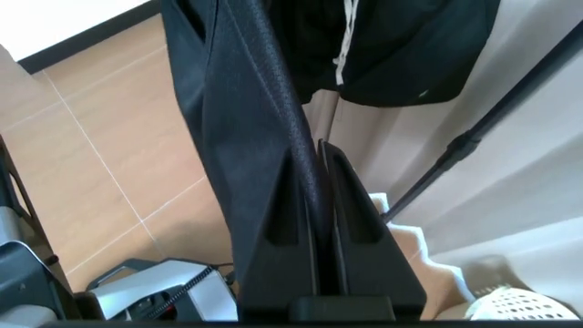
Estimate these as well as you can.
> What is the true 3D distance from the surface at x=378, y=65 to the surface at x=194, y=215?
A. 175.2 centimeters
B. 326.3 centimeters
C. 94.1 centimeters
C
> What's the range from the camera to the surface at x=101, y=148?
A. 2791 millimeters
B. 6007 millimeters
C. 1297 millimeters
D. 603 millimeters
C
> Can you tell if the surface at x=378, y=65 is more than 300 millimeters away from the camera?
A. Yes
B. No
A
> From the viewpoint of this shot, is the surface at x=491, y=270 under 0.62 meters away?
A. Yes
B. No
B
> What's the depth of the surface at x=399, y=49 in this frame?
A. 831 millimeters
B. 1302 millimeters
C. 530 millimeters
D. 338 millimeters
C
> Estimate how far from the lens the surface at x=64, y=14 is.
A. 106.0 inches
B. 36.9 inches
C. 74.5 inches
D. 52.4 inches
D
